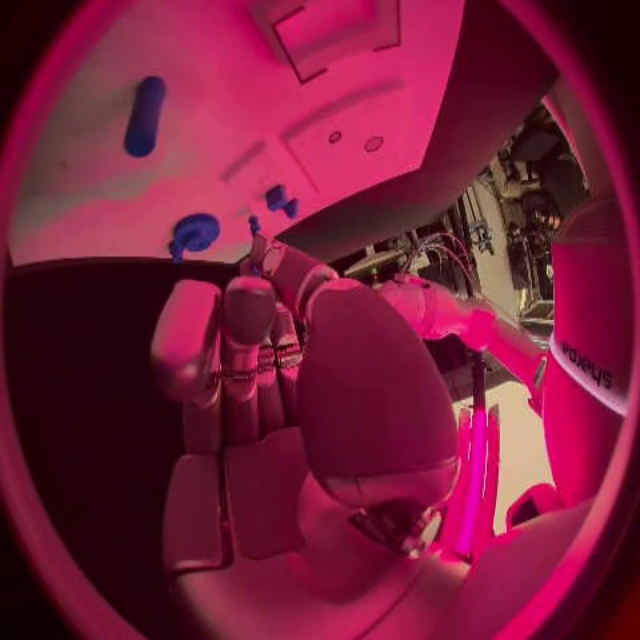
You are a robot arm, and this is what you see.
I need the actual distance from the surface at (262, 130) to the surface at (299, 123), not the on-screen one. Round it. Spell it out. Three centimetres
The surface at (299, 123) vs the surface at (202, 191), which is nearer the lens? The surface at (299, 123)
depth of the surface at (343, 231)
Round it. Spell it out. Forty-three centimetres
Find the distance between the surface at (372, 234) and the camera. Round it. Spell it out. Fifty-two centimetres
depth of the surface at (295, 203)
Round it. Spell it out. Twenty-one centimetres
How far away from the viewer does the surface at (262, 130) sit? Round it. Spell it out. Eleven centimetres
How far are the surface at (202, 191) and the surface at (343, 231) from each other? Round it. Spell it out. Thirty-five centimetres
